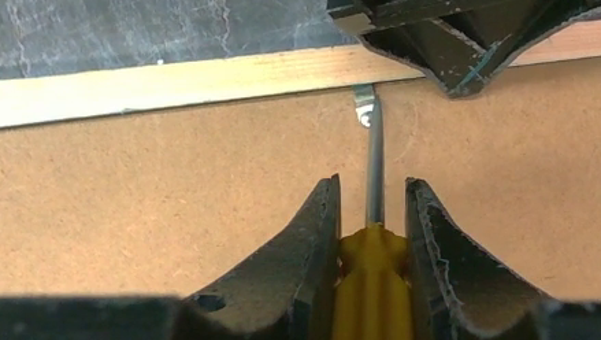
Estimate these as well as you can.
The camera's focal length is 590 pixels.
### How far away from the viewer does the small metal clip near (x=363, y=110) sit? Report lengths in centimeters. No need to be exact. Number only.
22

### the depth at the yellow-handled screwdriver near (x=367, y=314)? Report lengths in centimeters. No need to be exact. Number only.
10

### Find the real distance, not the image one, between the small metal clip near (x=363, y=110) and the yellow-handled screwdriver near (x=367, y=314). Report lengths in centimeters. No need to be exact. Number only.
13

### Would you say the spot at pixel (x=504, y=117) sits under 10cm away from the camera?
no

